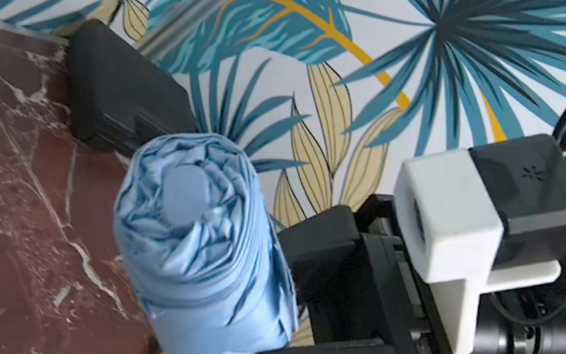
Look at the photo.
Which is closest to the camera between the umbrella at [196, 256] and pixel [495, 207]? Tell me briefly.
It's the umbrella at [196, 256].
distance from camera to pixel [118, 100]? No need to be exact. Tell me briefly.
I'd say 0.66 m.
Estimate how far from the lens pixel [457, 318] is. No need to be exact. Tell me briefly.
Around 0.20 m.
camera-to-pixel [457, 137] minus camera-to-pixel [191, 244]? No need to be exact. Tell me briefly.
Something like 0.62 m.
How far does the umbrella at [196, 256] sit from pixel [457, 137]? No need to be exact. Tell me briefly.
They're about 0.67 m apart.
